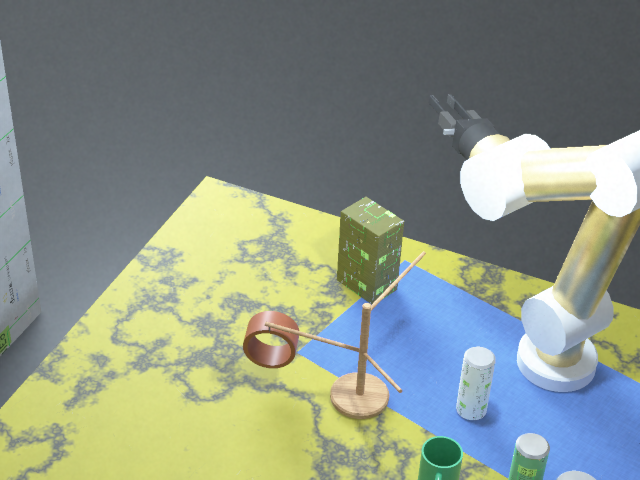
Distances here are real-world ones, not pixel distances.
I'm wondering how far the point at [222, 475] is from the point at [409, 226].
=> about 1.64 m
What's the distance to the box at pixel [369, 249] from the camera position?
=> about 2.27 m
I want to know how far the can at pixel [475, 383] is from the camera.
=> about 2.06 m
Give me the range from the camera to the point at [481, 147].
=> about 2.02 m
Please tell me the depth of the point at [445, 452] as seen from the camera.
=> about 2.00 m
